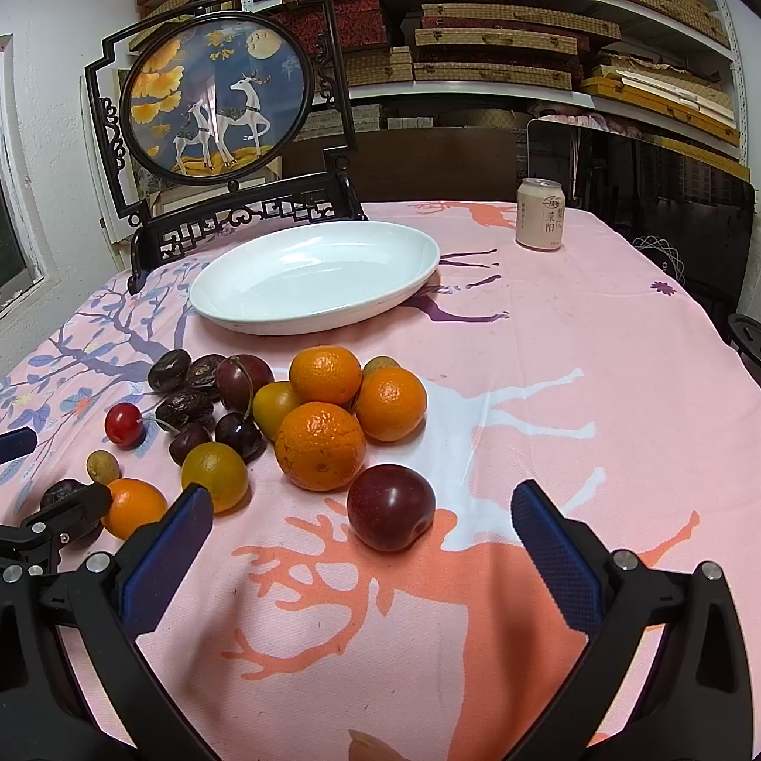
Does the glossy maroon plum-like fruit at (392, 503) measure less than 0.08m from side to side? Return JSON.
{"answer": true}
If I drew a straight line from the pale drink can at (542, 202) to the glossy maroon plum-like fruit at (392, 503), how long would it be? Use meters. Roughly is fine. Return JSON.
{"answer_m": 0.41}
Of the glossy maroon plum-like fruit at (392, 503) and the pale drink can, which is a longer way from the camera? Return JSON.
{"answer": "pale drink can"}
